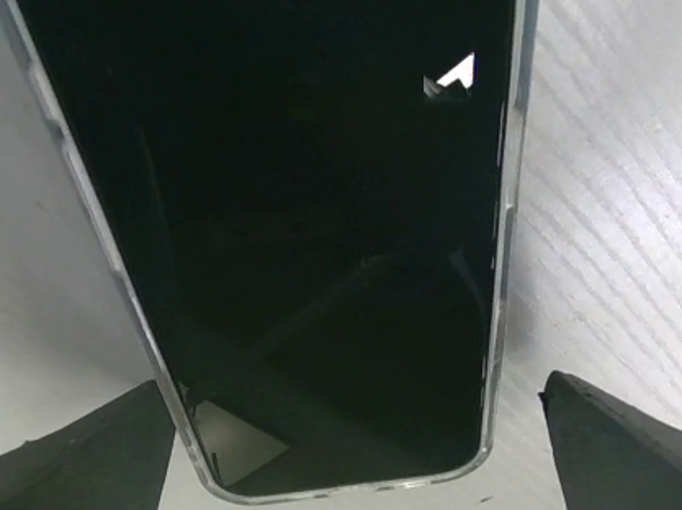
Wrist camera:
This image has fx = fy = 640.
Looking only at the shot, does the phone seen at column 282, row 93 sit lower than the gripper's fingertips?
no
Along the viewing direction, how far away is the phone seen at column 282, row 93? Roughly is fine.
approximately 0.10 m
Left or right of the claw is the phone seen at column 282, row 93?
left
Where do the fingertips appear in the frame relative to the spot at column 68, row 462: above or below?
above
